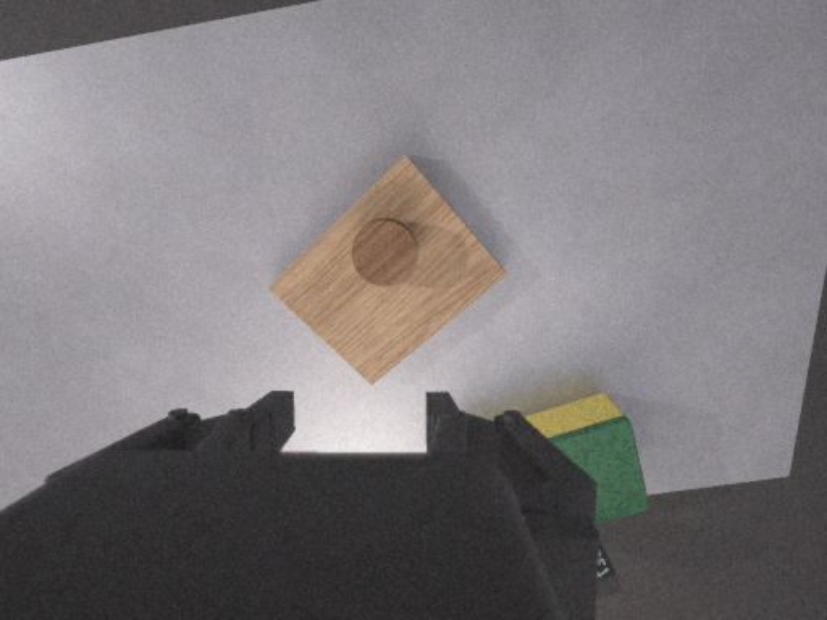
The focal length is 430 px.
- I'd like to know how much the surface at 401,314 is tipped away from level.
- approx. 0°
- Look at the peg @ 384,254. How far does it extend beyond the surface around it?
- approx. 0.5 in
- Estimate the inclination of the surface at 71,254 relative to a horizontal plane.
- approx. 0°
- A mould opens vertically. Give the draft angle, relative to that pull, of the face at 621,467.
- approx. 90°
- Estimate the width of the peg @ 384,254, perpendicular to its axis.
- approx. 1.4 in
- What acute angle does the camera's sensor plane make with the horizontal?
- approx. 20°
